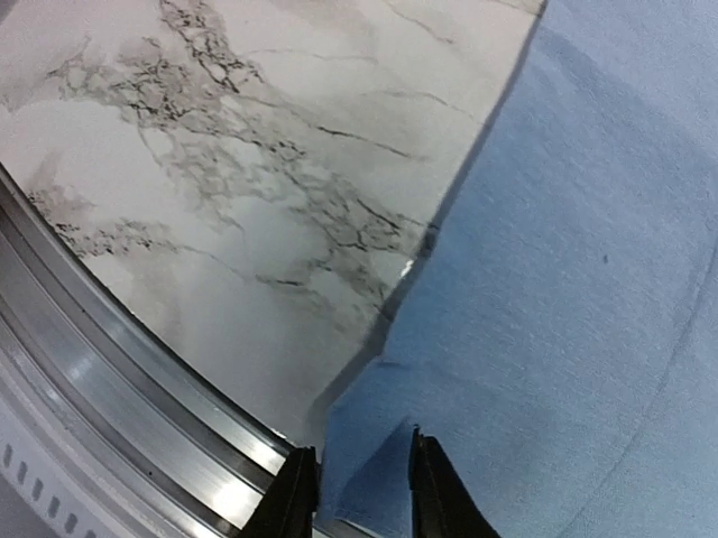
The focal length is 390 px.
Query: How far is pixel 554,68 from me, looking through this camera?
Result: Close to 100 mm.
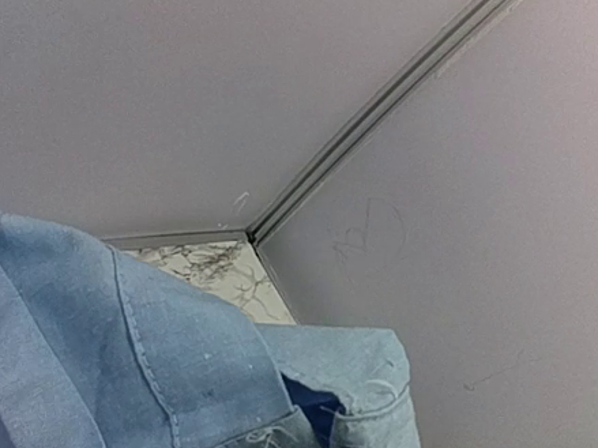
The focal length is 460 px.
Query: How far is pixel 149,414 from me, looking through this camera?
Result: Close to 113 mm.
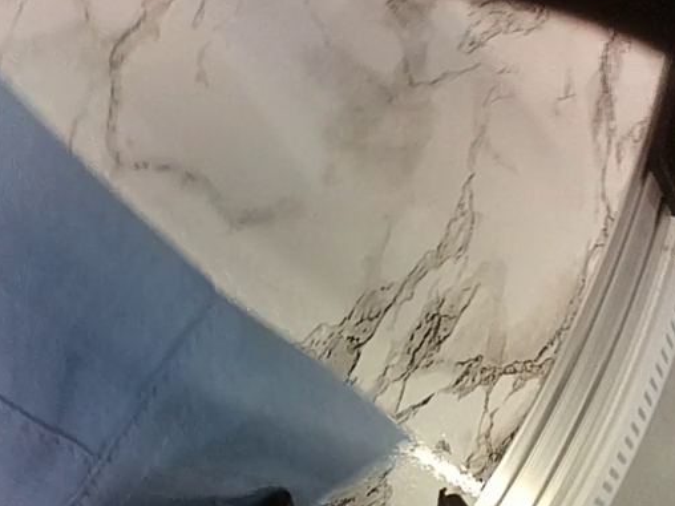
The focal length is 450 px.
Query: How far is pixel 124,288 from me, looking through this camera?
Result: Close to 108 mm.
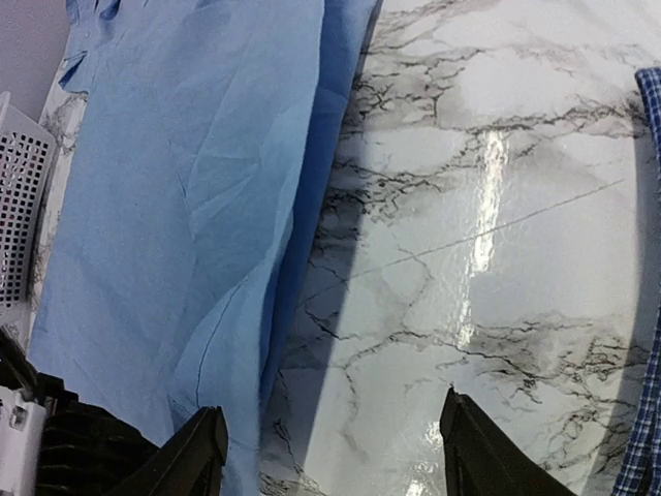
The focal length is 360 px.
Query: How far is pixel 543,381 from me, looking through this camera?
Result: Close to 132 mm.
